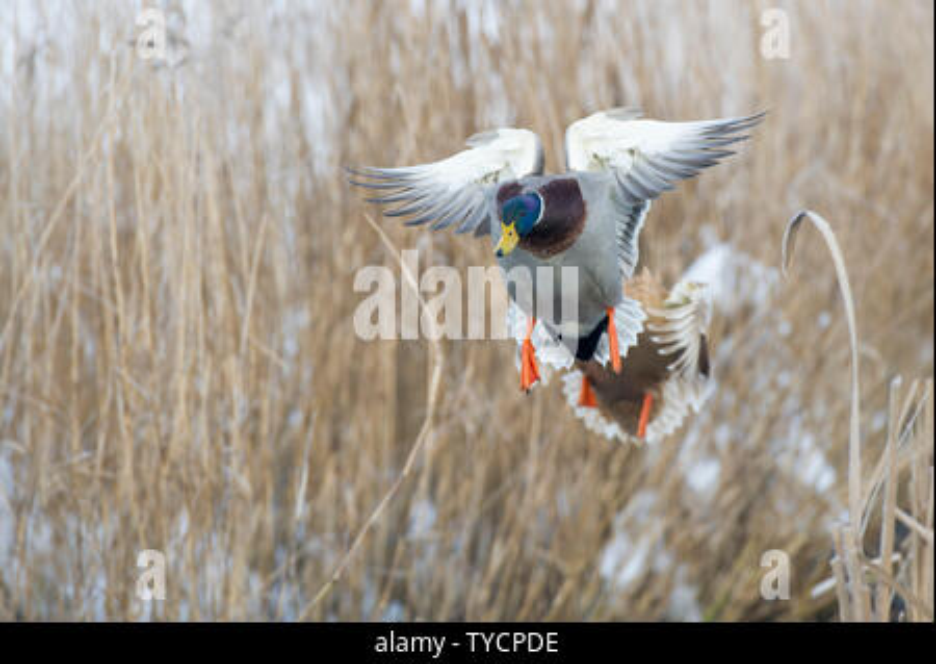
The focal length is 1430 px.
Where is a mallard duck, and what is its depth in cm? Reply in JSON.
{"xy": [562, 221], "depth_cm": 231.4}
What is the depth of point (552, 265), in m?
2.39
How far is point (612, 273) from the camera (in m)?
2.42
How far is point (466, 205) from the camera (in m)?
2.48
